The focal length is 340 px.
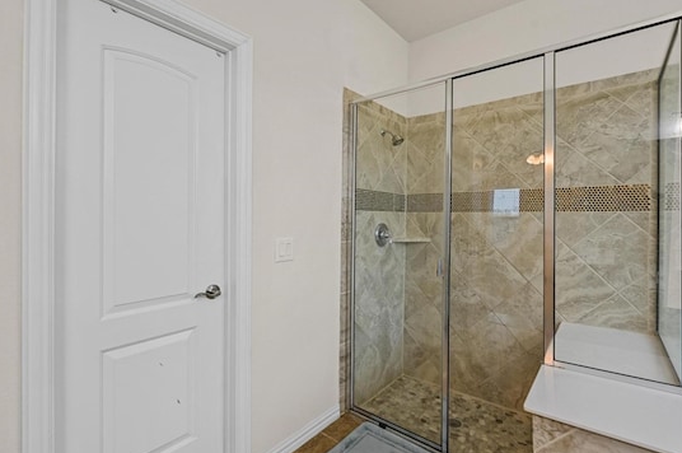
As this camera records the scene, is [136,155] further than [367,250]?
No

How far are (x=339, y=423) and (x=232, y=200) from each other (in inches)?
58.1

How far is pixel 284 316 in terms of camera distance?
178 cm

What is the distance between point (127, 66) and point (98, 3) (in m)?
0.21

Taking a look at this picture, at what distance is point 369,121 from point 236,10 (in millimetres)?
993

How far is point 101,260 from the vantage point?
1.23 meters

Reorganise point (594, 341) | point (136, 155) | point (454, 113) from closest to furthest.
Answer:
point (136, 155), point (594, 341), point (454, 113)

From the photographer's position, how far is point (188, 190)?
1443mm

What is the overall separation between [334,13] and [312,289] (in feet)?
5.37

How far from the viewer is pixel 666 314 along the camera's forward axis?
144 centimetres

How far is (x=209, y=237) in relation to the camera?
1521 mm

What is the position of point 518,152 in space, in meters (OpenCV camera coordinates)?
(1.02, -0.43, 1.91)

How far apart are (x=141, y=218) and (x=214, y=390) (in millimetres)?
822

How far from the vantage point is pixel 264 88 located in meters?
1.63

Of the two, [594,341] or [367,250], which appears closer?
[594,341]

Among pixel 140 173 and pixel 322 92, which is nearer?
pixel 140 173

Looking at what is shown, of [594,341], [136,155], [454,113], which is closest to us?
[136,155]

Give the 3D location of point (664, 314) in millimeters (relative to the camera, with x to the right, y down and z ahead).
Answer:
(1417, 385, 1447)

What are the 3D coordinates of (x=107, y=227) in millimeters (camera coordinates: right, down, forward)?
(-816, 1, 1234)

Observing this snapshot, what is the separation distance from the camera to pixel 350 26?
7.07 feet

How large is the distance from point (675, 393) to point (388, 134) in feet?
5.98

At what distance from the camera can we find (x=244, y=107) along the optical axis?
1.54m

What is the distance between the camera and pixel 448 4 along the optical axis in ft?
7.27
